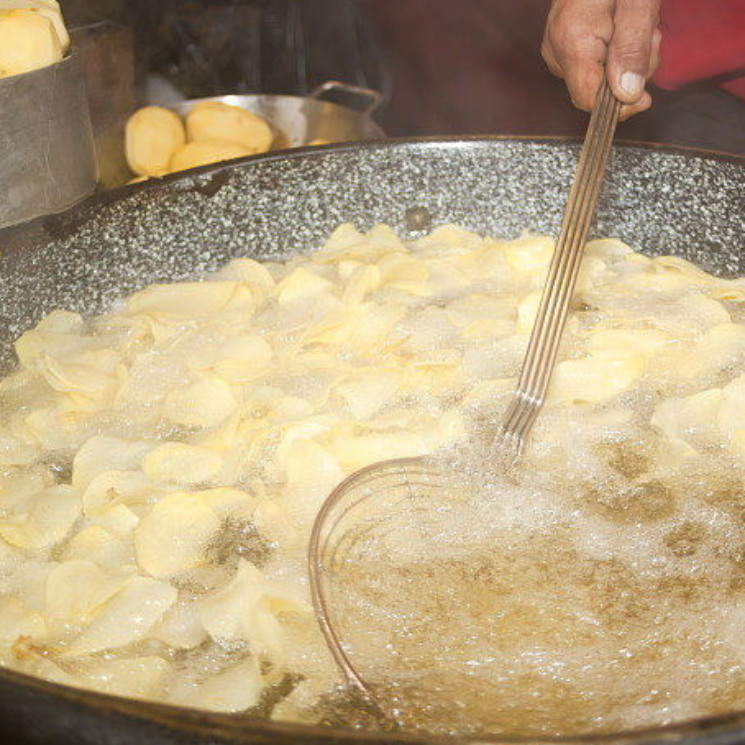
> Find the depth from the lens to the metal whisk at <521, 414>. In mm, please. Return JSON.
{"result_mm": 954}
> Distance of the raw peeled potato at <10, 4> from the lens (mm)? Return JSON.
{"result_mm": 939}
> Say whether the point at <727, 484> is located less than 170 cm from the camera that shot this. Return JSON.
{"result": true}
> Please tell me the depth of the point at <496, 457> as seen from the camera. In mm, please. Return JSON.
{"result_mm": 939}
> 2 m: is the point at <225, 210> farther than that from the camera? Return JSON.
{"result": false}
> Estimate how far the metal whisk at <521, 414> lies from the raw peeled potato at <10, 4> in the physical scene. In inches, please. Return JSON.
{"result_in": 18.3}
